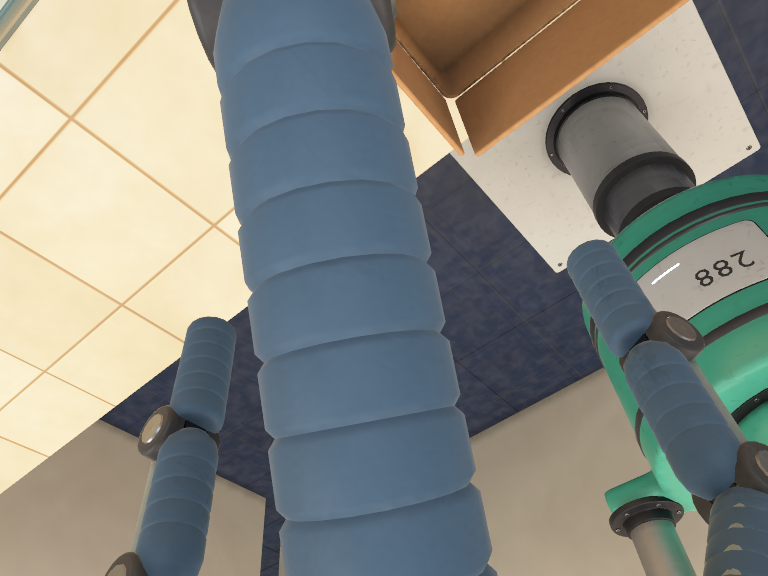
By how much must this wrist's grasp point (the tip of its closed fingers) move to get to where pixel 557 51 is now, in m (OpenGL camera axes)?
(0.125, 0.143, -0.258)

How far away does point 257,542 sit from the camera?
7.867ft

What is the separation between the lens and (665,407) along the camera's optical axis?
0.144m

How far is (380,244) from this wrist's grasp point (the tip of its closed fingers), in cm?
13.1

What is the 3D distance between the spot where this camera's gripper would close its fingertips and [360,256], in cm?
13.1

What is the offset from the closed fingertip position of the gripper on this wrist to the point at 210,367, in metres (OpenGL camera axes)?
(-0.049, -0.048, -0.006)

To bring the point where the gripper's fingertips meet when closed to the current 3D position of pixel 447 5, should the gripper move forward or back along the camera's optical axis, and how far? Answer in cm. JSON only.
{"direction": "forward", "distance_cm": 32.8}

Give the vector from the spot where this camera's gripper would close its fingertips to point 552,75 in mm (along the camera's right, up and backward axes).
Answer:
(118, 122, -245)

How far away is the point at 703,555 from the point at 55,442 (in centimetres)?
161.1

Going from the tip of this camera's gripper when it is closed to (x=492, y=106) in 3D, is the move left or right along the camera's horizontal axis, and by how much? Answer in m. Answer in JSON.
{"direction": "right", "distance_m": 0.082}

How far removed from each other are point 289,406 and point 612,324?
0.141m

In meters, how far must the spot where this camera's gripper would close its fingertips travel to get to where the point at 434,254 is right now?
1.603

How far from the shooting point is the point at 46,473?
74.43 inches

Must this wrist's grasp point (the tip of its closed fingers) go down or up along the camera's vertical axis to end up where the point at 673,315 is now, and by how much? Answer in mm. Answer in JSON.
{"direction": "down", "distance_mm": 32}

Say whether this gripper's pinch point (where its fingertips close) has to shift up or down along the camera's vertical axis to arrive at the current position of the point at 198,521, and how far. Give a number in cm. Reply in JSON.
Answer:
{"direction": "down", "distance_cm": 8.1}

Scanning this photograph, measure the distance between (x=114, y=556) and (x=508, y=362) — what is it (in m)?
1.419

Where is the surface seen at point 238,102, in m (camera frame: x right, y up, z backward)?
(-0.012, 0.015, -0.049)

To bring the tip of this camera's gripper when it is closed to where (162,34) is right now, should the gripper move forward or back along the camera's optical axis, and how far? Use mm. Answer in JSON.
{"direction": "forward", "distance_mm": 329}

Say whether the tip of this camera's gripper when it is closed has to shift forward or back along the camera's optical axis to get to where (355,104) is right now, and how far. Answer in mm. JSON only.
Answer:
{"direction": "back", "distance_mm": 126}

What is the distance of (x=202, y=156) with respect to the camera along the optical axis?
22.76 inches
